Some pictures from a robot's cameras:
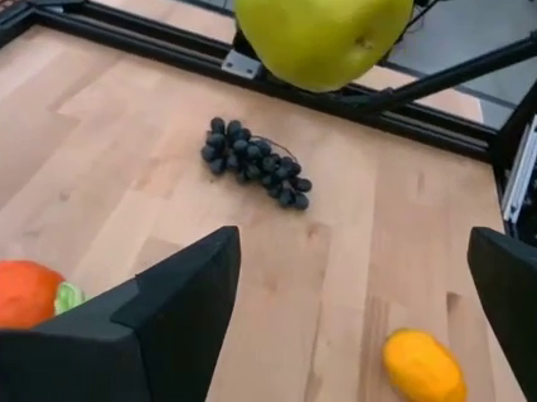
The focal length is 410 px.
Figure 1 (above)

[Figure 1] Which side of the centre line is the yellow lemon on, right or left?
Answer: Right
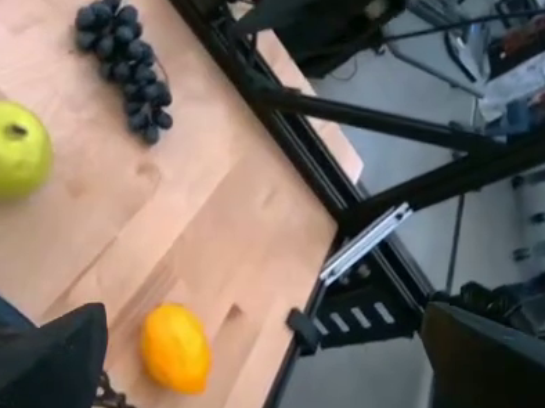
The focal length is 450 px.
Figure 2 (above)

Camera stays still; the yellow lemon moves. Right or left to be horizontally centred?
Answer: Right
